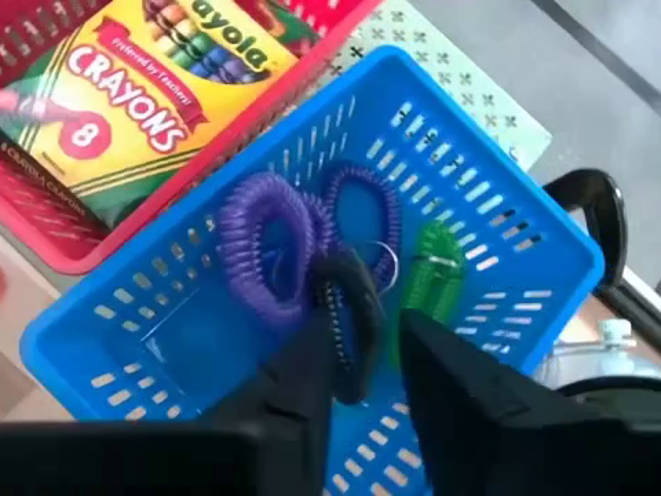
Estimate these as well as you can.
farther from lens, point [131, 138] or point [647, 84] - point [647, 84]
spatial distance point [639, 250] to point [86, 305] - 143.7 centimeters
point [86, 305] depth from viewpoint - 12.0 centimeters
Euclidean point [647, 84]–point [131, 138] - 161.0 centimeters
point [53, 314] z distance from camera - 11.3 centimeters
